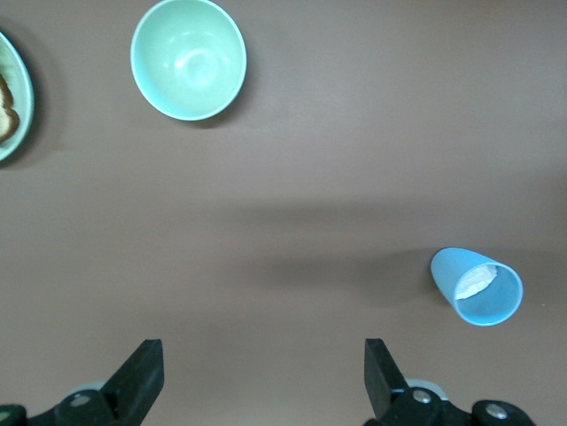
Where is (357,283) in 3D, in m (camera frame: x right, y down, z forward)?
(0.103, 0.097, 0.500)

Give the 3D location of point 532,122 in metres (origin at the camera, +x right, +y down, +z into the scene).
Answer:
(0.326, -0.124, 0.450)

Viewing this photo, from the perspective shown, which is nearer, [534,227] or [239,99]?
[239,99]

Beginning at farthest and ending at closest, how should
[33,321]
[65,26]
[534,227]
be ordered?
[33,321]
[534,227]
[65,26]

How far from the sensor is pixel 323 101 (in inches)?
17.68

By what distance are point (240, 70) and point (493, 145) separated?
346mm

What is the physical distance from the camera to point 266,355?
525mm

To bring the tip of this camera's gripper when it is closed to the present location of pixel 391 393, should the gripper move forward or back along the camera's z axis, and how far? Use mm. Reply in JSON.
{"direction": "back", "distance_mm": 52}

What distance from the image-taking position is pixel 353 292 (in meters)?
0.503

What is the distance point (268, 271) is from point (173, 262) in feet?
0.458

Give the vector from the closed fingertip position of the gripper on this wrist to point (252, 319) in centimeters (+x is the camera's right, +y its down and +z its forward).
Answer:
(-4.1, 9.0, 34.9)

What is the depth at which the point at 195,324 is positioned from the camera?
0.517 meters

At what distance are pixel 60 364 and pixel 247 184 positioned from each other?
0.414 metres

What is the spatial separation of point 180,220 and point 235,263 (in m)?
0.098

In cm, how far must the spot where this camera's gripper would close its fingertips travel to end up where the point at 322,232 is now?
32.9

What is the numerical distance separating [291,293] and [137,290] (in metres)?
0.227

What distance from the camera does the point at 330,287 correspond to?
19.75 inches

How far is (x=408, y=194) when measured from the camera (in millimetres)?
473

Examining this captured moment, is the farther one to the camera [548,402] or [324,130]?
[548,402]

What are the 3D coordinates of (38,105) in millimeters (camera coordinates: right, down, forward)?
(-332, -150, 456)

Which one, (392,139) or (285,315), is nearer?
(392,139)

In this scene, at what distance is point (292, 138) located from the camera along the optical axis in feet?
1.507

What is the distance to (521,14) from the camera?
1.393ft

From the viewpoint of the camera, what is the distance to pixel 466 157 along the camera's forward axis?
18.16 inches

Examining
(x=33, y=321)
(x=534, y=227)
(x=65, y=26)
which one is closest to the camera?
(x=65, y=26)

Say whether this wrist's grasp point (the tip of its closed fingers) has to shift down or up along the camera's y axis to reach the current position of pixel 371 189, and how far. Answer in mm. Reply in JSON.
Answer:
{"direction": "up", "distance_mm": 100}

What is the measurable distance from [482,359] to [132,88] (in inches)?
25.21
